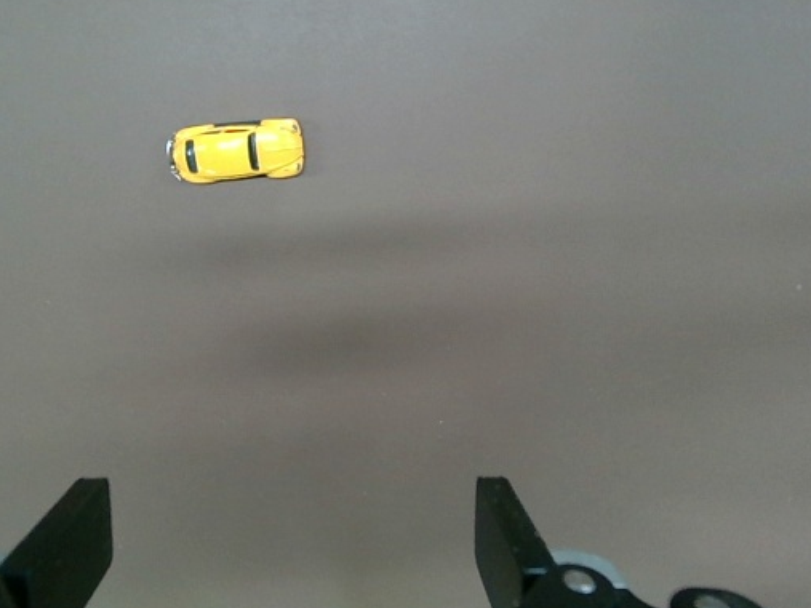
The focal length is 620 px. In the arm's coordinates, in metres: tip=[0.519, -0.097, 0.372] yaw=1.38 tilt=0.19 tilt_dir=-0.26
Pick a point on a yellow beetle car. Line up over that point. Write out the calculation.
Yellow beetle car: pixel (210, 152)
Going straight down, the gripper lands at: (327, 206)
Gap right in the picture ≈ -0.089 m
Gap up in the picture ≈ 0.051 m
Picture right, in the arm's axes = (cos(yaw), sin(yaw)) = (cos(1.38), sin(1.38)) = (0.190, 0.982)
Picture up, in the arm's axes = (-sin(yaw), cos(yaw)) = (-0.982, 0.190)
Move = gap right × picture right + gap up × picture up = -0.089 × (0.190, 0.982) + 0.051 × (-0.982, 0.190) = (-0.067, -0.078) m
New position = tip + move = (0.519, -0.097) + (-0.067, -0.078) = (0.452, -0.175) m
Distance to move = √((-0.067)² + (-0.078)²) = 0.103 m
Lined up before the move (within 0.02 m)? 0.103 ≥ 0.02, so no
